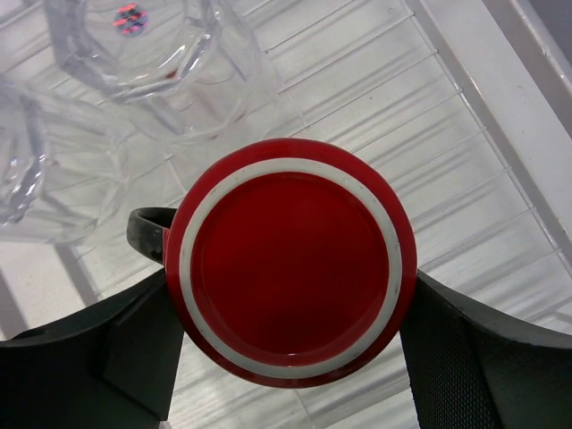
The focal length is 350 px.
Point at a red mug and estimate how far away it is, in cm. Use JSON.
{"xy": [287, 254], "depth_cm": 11.5}
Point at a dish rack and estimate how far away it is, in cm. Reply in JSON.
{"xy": [390, 80], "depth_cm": 24.8}
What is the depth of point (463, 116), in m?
0.24
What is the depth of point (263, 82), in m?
0.26
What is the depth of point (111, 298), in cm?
10.1
